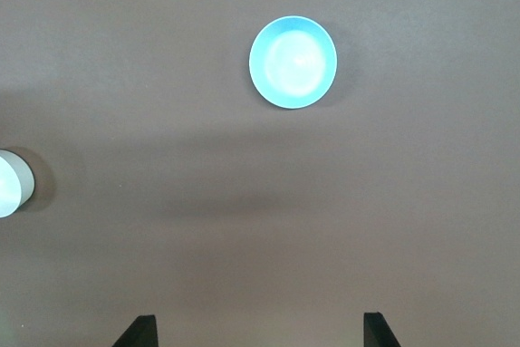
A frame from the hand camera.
### Planning a pinch grasp: is the blue bowl located at 293,54 narrower than the 5cm finger gap?
nope

### What depth would a depth sensor at the camera report for the blue bowl located at 293,54? Roughly is fine.
51cm

